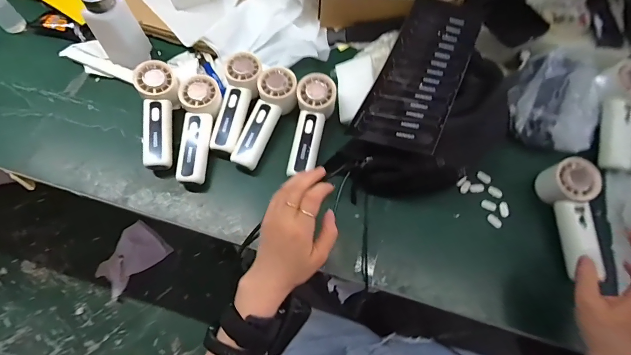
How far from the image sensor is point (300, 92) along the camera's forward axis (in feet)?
1.61

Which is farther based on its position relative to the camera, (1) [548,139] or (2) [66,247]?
(2) [66,247]

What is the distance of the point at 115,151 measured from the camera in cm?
49.7

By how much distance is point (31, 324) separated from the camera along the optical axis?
1018 mm

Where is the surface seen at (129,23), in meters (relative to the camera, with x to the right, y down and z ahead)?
(-0.282, -0.232, 0.506)

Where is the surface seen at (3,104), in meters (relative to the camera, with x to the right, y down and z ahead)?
(-0.485, -0.114, 0.521)

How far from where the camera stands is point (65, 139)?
501mm

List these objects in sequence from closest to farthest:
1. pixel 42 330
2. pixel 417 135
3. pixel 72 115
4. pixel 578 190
1. pixel 417 135
2. pixel 578 190
3. pixel 72 115
4. pixel 42 330

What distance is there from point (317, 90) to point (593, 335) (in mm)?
441

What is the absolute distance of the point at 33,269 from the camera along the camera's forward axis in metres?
1.09

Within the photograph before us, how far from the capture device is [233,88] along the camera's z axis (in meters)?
0.50

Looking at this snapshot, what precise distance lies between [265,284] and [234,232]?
12.1 cm

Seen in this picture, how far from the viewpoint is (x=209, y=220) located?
0.46m

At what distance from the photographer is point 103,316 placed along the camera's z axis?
103.7 centimetres

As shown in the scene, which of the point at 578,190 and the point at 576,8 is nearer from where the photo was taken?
the point at 578,190

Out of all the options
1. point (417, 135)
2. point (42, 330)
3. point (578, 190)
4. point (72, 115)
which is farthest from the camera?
point (42, 330)

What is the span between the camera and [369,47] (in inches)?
22.49

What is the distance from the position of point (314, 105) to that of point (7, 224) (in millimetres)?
1256

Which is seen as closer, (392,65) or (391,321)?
(392,65)

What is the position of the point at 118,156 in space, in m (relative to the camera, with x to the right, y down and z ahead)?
(-0.292, -0.031, 0.495)

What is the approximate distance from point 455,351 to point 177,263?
2.902 feet

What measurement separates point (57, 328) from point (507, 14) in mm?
1409

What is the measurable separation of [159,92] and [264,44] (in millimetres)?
197
